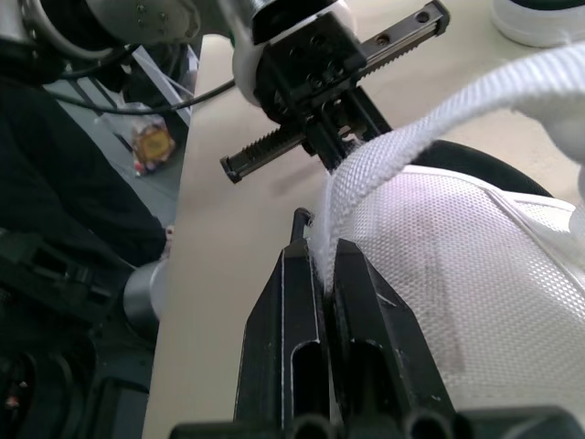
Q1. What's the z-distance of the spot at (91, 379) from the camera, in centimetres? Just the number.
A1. 26.9

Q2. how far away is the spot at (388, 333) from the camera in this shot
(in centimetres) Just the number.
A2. 6.1

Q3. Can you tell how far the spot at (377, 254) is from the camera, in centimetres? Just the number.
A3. 10.5

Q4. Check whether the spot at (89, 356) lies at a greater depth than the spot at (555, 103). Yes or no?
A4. yes

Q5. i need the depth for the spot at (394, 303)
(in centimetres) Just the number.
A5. 6.8

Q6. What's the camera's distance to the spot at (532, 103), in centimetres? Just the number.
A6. 6.9

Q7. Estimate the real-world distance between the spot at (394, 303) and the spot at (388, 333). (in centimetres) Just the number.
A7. 0.8

